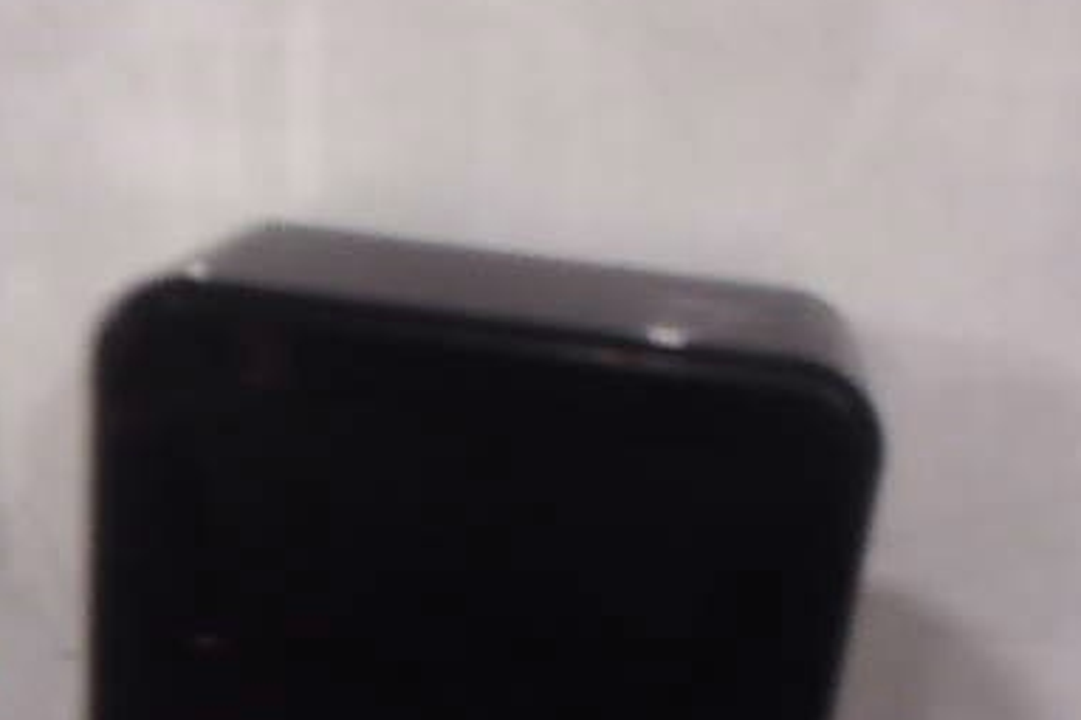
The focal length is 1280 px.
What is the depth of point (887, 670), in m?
0.112
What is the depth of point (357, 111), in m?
0.102
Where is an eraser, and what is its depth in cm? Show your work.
Position in the image: (469, 684)
Endpoints: (91, 680), (839, 680)
Apparent size = 839 − 91 = 748 px
Physical size ≈ 5.9 cm
Depth = focal length × physical size / apparent size = 1280 × 5.9 / 748 = 10.1 cm
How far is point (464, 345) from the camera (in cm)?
9.3
